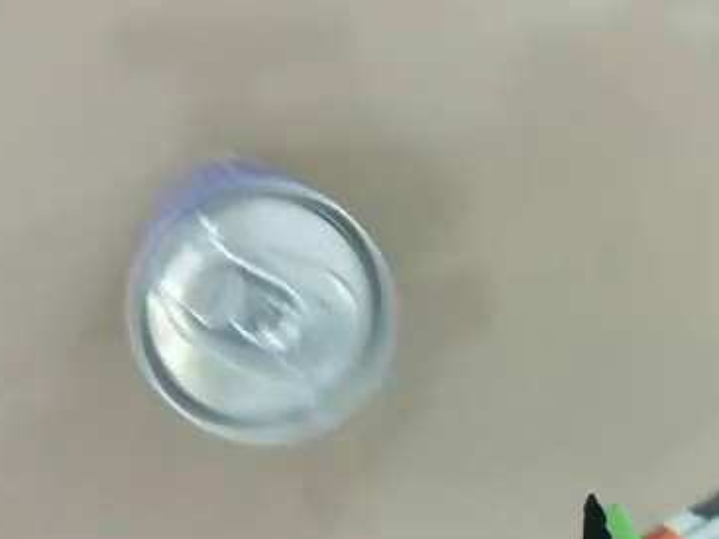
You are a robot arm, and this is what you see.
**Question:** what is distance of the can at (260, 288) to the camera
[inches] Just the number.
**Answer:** 5.5

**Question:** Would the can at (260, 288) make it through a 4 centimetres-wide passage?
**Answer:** no

